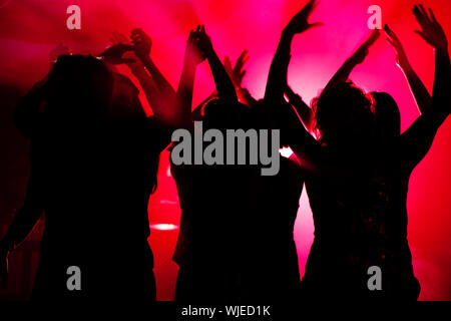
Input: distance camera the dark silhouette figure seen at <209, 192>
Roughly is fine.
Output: approx. 174 centimeters
